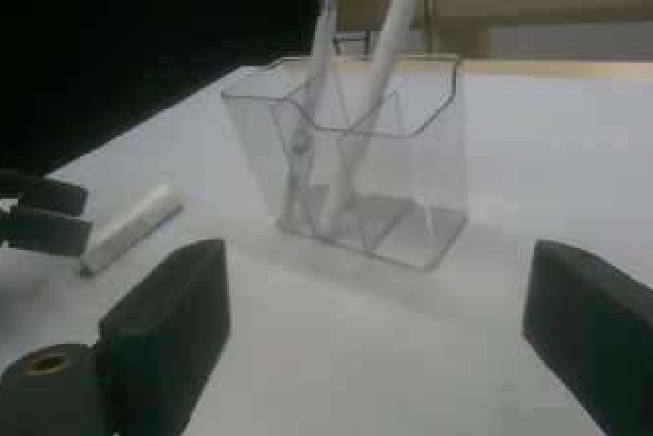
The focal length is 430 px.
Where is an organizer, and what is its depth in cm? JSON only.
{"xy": [360, 169], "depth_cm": 22.0}
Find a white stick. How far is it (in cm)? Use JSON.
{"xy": [337, 200], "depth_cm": 24.9}
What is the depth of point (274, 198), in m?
0.288
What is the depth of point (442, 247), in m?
0.247
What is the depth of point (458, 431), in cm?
17.3
